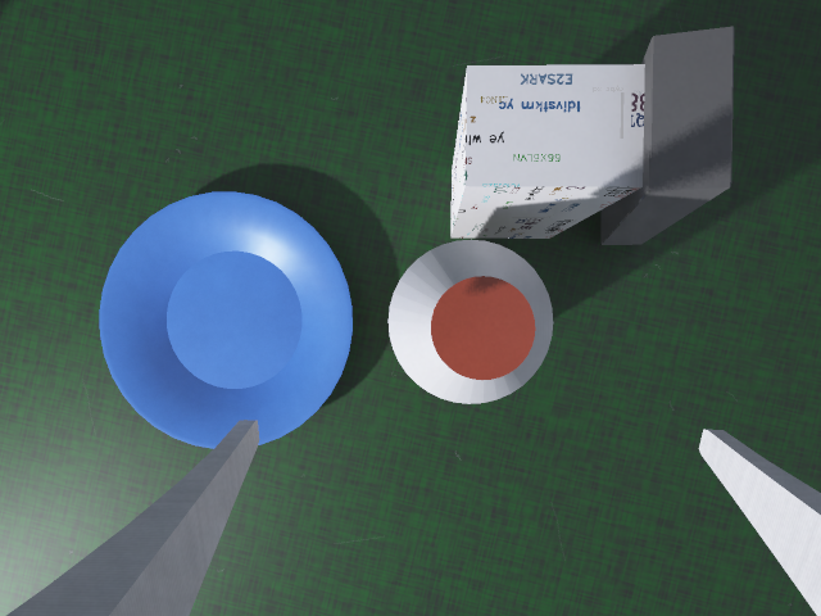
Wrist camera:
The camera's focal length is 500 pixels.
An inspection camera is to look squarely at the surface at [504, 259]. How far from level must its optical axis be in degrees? 31
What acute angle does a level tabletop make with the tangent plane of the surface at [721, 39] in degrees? 13
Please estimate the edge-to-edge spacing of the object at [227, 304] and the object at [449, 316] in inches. 1.1
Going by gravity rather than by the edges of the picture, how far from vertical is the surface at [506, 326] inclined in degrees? 90
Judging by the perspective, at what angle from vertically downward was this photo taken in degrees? 3
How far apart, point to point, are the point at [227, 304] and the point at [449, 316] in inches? 7.9
